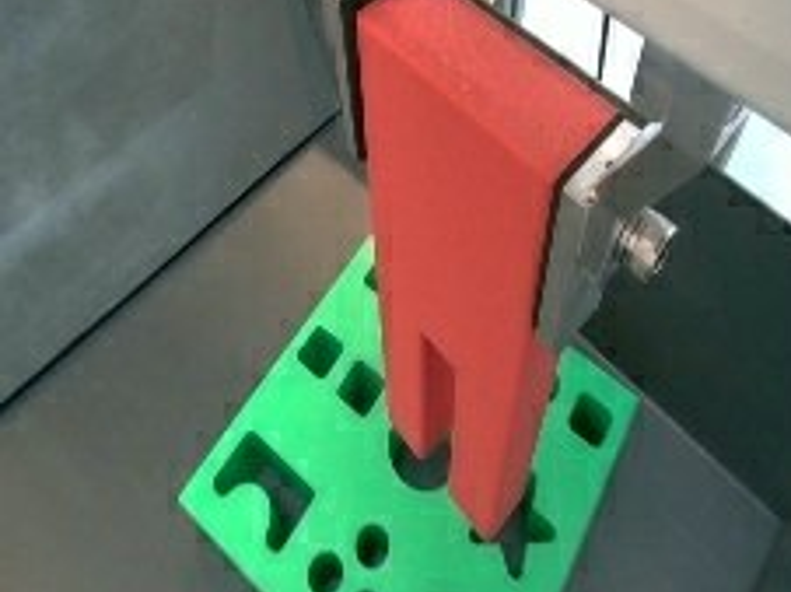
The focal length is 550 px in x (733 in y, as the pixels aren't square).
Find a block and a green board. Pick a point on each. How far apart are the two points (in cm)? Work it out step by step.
Block: pixel (470, 131), depth ≈ 12.0 cm
Green board: pixel (362, 548), depth ≈ 36.6 cm
Offset in the image plane ≈ 15.7 cm
Depth offset = 36.6 - 12.0 = 24.6 cm
Straight-line distance = √(offset in the image plane² + depth offset²) = √(15.7² + 24.6²) = 29.2 cm
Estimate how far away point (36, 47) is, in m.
0.443
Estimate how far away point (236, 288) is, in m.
0.488
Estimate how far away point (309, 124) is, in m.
0.564
